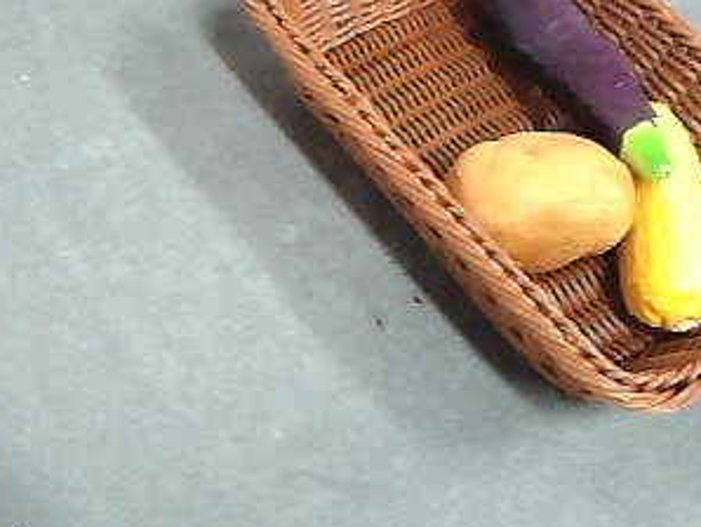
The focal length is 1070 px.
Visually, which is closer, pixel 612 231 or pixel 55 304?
pixel 55 304

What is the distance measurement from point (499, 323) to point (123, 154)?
0.202 meters

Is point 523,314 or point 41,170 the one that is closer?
point 523,314

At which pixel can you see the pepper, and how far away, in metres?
[676,243], 0.511 metres

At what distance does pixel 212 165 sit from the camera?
54.2 cm

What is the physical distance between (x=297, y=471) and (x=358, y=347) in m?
0.072

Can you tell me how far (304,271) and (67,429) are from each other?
14.1cm

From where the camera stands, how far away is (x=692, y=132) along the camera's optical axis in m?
0.586

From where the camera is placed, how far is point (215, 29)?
599 millimetres

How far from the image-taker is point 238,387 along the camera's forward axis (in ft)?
1.540

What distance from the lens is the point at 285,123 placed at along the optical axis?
569 mm

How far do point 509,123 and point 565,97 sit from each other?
0.039 metres

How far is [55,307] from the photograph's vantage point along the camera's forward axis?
0.472 meters

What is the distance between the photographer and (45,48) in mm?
563

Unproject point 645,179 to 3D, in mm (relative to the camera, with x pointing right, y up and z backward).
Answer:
(136, 38, -529)

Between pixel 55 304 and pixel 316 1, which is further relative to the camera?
pixel 316 1

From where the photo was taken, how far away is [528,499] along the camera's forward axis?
47.2cm

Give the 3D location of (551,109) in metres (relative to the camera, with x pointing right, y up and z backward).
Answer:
(0.107, 0.082, -0.607)
